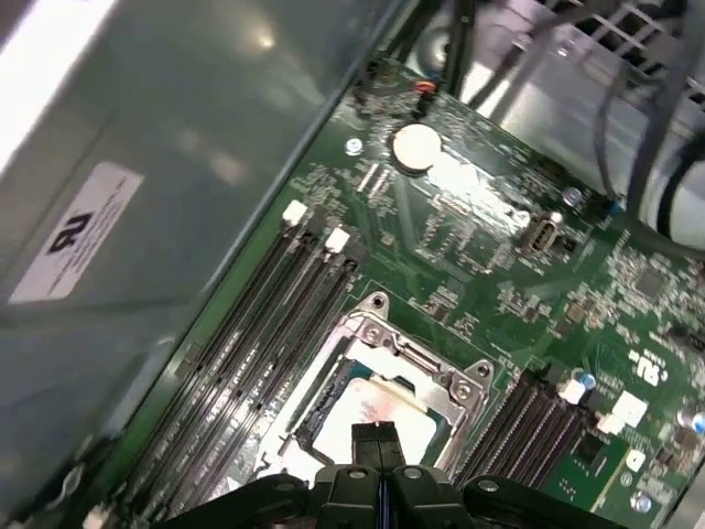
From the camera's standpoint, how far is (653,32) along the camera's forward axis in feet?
0.599

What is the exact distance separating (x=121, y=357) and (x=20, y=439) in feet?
0.118

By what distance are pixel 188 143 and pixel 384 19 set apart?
0.429 feet

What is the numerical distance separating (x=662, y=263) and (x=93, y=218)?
8.77 inches

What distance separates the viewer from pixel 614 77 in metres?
0.209

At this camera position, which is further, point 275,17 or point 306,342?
point 306,342

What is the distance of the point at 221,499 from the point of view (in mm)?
98

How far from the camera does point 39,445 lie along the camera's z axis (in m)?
0.127

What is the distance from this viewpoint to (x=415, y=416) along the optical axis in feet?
0.604

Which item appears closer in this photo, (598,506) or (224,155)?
(224,155)

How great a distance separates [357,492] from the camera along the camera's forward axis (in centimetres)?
10.1

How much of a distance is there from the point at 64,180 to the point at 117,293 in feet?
0.162

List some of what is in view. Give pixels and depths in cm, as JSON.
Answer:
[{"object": "green board", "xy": [496, 265], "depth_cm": 19.5}]

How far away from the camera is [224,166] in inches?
5.02

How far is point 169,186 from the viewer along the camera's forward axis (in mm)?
104

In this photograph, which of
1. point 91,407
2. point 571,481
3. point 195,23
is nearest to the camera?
point 195,23

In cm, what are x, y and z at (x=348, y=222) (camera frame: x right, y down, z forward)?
(-0.1, -2.1, 19.4)

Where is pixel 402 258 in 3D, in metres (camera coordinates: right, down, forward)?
(0.023, -0.005, 0.194)
